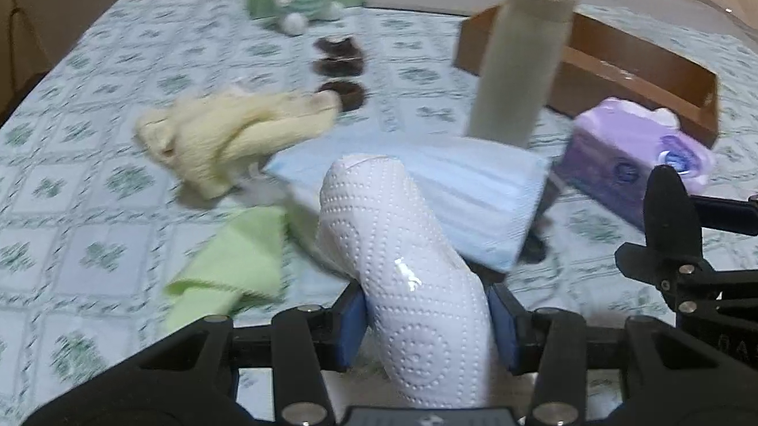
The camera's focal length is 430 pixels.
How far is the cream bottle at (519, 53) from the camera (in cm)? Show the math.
True size ~ 6.6 cm
Opposite edges: (487, 43), (559, 66)
Size in the image = sqrt((559 - 487)**2 + (66 - 43)**2) = 76 px
Distance = focal length * true size / size in the image = 430 * 6.6 / 76 = 37.3 cm
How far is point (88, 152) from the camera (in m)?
0.33
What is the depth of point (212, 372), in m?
0.07
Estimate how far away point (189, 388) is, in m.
0.06
